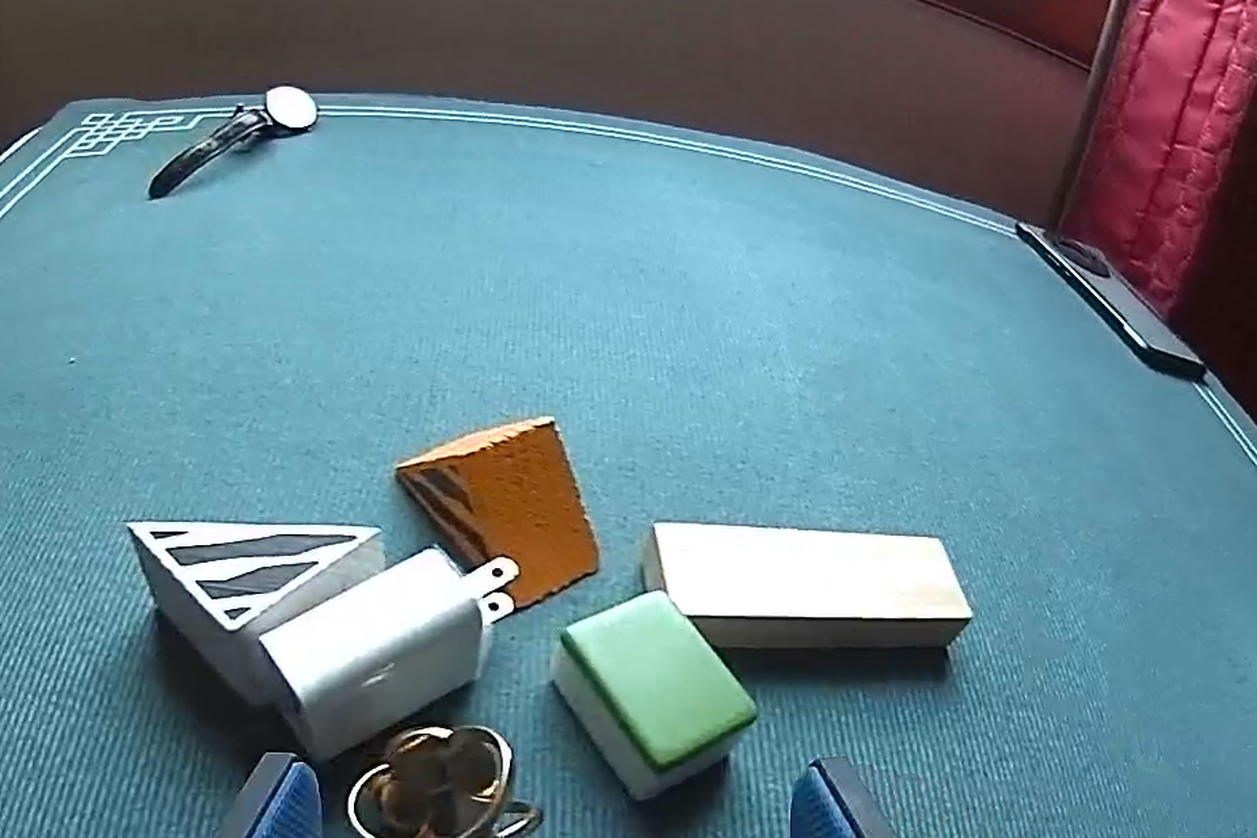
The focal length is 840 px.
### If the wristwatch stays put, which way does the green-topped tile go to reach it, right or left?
Left.

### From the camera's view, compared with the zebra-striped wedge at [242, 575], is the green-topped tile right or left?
Right.

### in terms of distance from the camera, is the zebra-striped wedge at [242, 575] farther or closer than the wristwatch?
Closer.

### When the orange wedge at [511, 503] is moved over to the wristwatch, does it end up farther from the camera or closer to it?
Farther.

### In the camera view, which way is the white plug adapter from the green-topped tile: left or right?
Left.

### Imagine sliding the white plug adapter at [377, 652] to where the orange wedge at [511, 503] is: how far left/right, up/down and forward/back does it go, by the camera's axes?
2.4 cm to the right; 3.1 cm up; 4.8 cm forward.

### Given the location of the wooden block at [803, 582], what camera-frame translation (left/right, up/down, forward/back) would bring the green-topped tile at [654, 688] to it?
4.3 cm to the right; 2.1 cm up; 3.5 cm forward.

